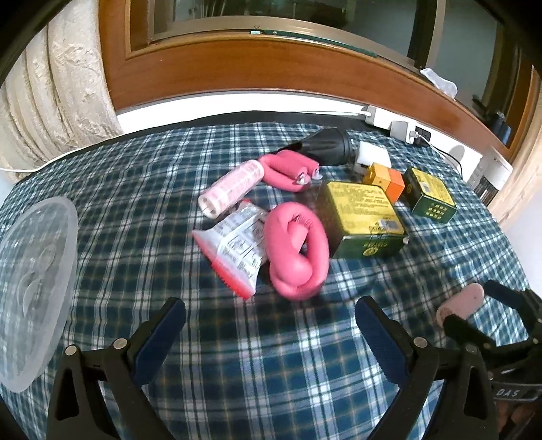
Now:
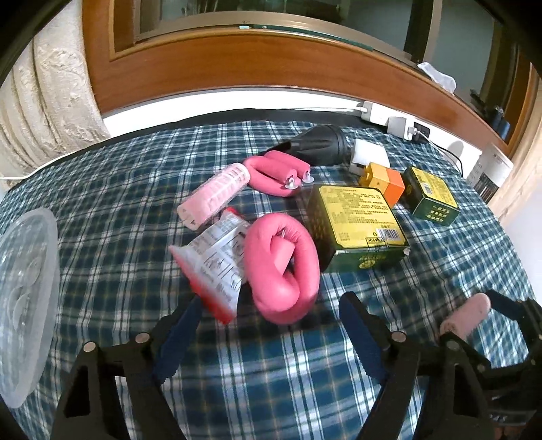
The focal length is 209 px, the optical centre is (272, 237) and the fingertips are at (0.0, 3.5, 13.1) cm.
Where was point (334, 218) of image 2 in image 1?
[341, 209]
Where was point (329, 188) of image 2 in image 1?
[337, 184]
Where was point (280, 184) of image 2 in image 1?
[292, 180]
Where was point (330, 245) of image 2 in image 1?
[338, 232]
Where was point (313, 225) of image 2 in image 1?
[322, 216]
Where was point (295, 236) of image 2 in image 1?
[308, 222]
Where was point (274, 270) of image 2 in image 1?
[291, 249]
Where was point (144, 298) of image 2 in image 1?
[165, 279]
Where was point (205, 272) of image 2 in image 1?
[227, 252]
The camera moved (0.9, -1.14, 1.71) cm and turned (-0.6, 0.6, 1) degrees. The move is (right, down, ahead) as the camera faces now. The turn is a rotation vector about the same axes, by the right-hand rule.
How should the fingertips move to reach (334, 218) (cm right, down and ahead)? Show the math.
Match in image 1: (341, 209)
Lens distortion: too large to triangulate
Depth ≈ 14.0 cm
Right of the camera = (x - centre x) × depth / focal length = (334 - 272) × 14.0 / 209 = 4.2 cm
Down from the camera = (y - centre y) × depth / focal length = (218 - 237) × 14.0 / 209 = -1.3 cm
From the fingertips = (right, down, depth) - fingertips = (4.2, -1.3, 14.0) - (0.0, 3.5, 13.1) = (4.2, -4.8, 0.9) cm
Between the fingers? no
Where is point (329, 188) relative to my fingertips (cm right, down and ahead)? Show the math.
Match in image 1: (337, 184)
Lens distortion: small
Corrected for the turn = (337, 184) rotated by (0.6, -0.6, -1) degrees = (334, 181)
Disparity in y = 181 - 188 = -7 px, too small to triangulate
Depth ≈ 16.0 cm
Right of the camera ≈ 4.6 cm
Down from the camera ≈ -4.0 cm
From the fingertips = (right, down, depth) - fingertips = (4.6, -4.0, 16.0) - (0.0, 3.5, 13.1) = (4.6, -7.5, 2.9) cm
Between the fingers? no
